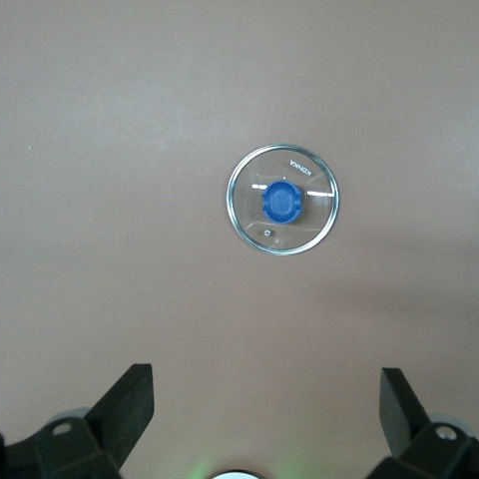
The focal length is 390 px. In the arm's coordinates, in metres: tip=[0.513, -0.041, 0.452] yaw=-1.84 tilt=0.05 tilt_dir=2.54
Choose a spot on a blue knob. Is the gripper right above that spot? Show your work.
Blue knob: pixel (280, 197)
Going straight down, the gripper lands at: (289, 244)
Offset right in the picture ~ -0.009 m
Offset up in the picture ~ 0.075 m
Picture right, in the arm's axes = (cos(yaw), sin(yaw)) = (cos(-1.84), sin(-1.84)) = (-0.266, -0.964)
Picture up, in the arm's axes = (-sin(yaw), cos(yaw)) = (0.964, -0.266)
Move = offset right * picture right + offset up * picture up = -0.009 * (-0.266, -0.964) + 0.075 * (0.964, -0.266) = (0.075, -0.011) m
Goal = tip + move = (0.513, -0.041) + (0.075, -0.011) = (0.588, -0.052) m
Length of the move = sqrt(0.075**2 + (-0.011)**2) = 0.076 m
Lined up (within 0.02 m)? 0.076 >= 0.02, so no
